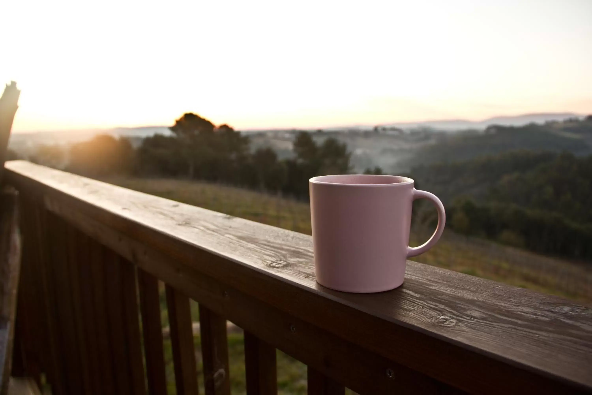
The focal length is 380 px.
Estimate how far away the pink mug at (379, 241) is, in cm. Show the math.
Edge pixels: (311, 228), (444, 228)
Actual size ≈ 13.9 cm
Apparent size = 444 - 311 = 133 px
Distance = focal length · actual size / apparent size = 380 · 13.9 / 133 = 39.7 cm
